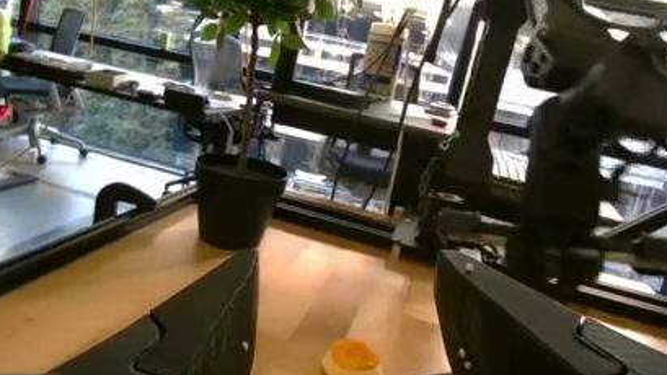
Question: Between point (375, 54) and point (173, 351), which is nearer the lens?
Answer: Point (173, 351).

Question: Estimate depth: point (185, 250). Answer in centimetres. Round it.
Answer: About 64 cm.

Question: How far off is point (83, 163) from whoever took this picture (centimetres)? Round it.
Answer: About 403 cm.

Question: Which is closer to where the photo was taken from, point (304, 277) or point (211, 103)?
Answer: Point (304, 277).

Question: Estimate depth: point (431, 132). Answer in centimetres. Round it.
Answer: About 105 cm.

